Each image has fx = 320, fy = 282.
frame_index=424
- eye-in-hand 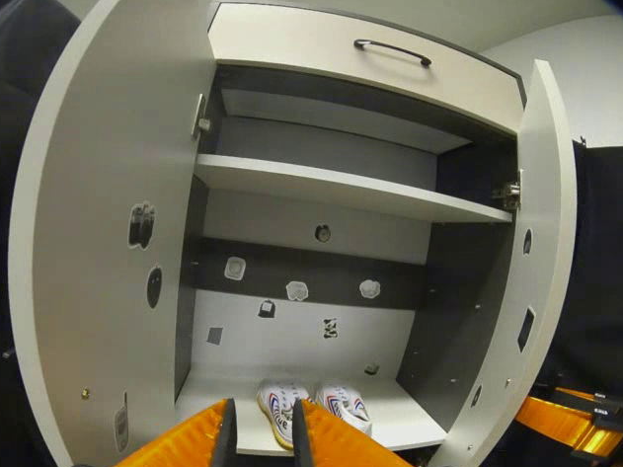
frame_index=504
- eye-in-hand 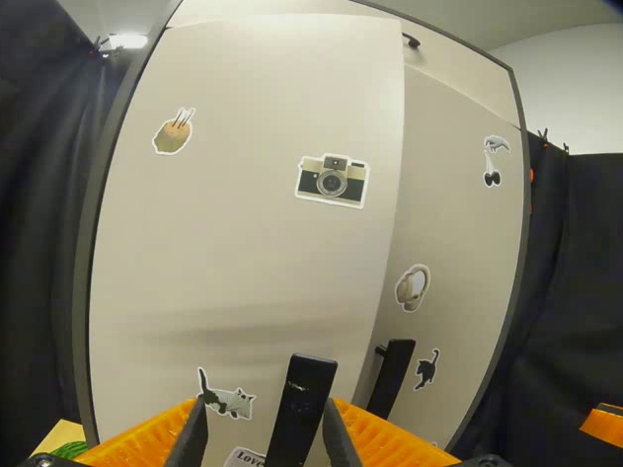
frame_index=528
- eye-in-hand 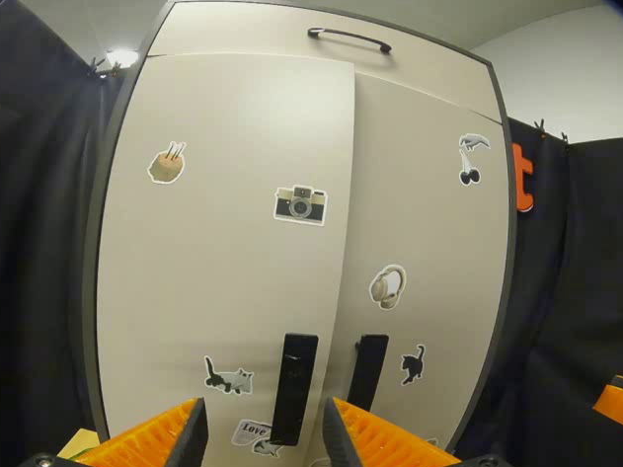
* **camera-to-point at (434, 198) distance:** 26.1 centimetres
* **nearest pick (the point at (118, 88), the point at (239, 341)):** the point at (239, 341)
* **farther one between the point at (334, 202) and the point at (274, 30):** the point at (274, 30)
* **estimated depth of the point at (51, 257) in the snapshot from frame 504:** 53.2 centimetres
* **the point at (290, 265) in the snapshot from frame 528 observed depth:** 20.5 centimetres
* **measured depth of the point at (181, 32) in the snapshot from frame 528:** 22.4 centimetres
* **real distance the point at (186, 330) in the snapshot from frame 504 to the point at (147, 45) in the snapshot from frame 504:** 23.4 centimetres
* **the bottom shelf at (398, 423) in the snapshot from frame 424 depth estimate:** 47.5 centimetres
